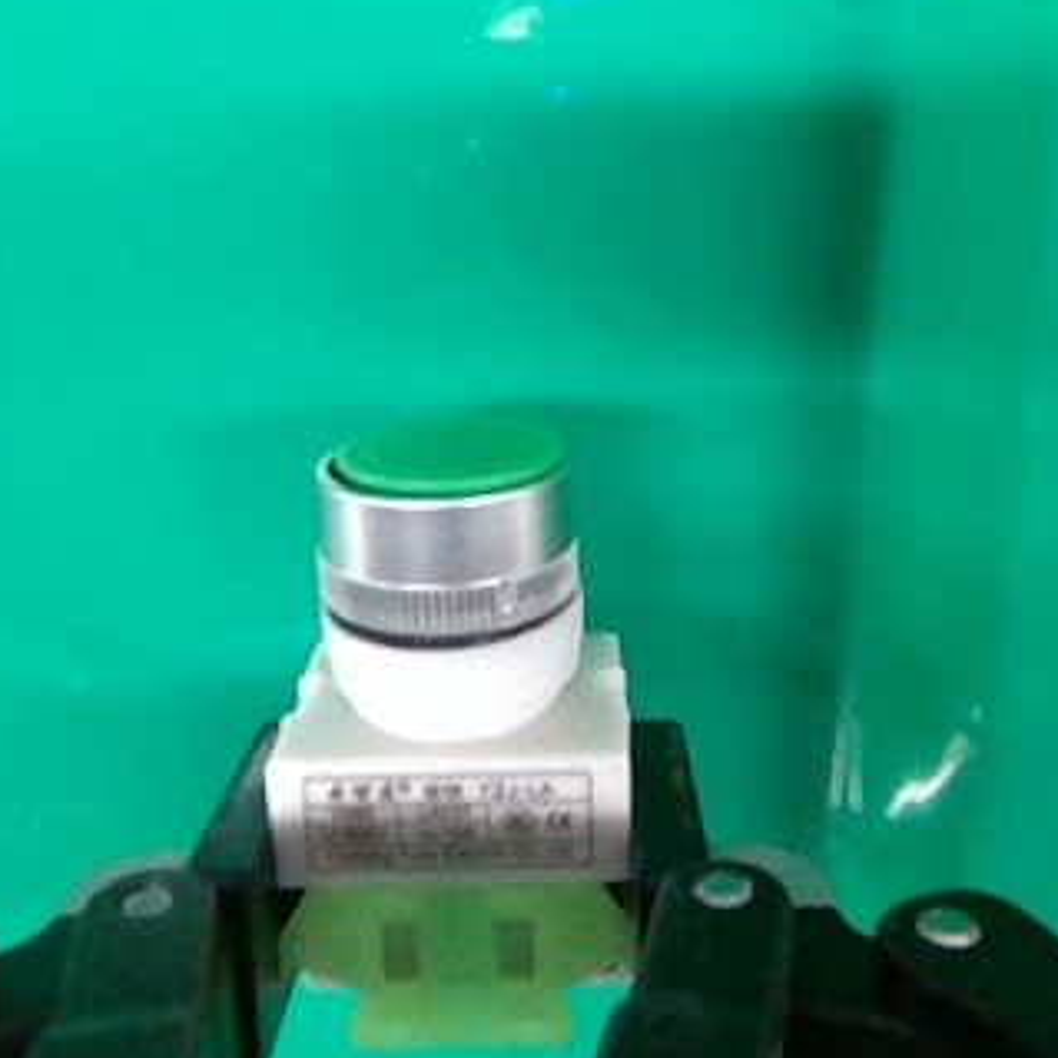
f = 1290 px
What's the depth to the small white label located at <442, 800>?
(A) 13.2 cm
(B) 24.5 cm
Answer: (A) 13.2 cm
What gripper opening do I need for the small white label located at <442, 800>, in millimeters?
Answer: 10 mm
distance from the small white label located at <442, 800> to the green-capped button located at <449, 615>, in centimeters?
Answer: 1.9 cm
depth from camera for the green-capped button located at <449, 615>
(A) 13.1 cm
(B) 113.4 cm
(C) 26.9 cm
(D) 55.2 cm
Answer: (A) 13.1 cm
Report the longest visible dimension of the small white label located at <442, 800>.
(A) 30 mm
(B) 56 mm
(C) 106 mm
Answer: (A) 30 mm
